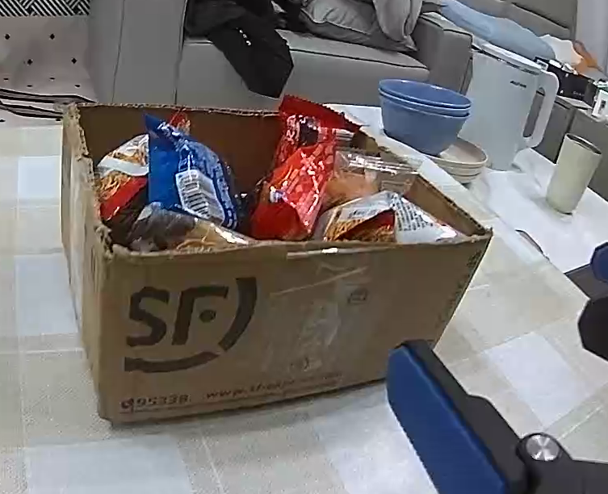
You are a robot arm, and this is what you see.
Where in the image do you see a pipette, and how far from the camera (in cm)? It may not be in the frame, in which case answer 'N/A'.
N/A
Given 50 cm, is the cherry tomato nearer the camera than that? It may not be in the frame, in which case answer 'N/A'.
N/A
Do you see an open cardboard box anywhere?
yes
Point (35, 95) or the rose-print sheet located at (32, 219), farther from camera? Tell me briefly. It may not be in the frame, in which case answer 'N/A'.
N/A
